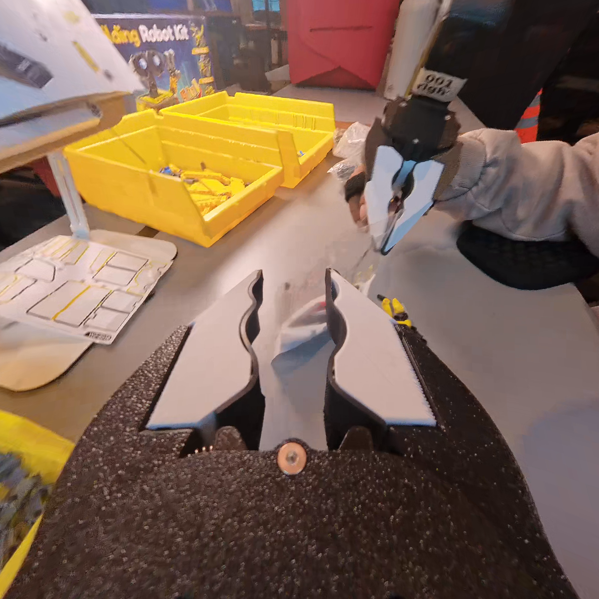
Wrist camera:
Looking at this photo, would you say pixel (x=30, y=423) is nearer to the camera than the bag located at (x=301, y=327)?
yes

How much greater is the camera distance to pixel (x=141, y=33) than to pixel (x=25, y=82) in centimeters?
24.2 centimetres

Based on this photo, what's the distance between the bag located at (x=301, y=327) and pixel (x=129, y=242) in centimeters?
30.4 centimetres

Is pixel (x=129, y=242) at a shallower depth than pixel (x=1, y=299)?
no

distance camera pixel (x=425, y=184)
Report lengths in centimeters.
22.9 centimetres

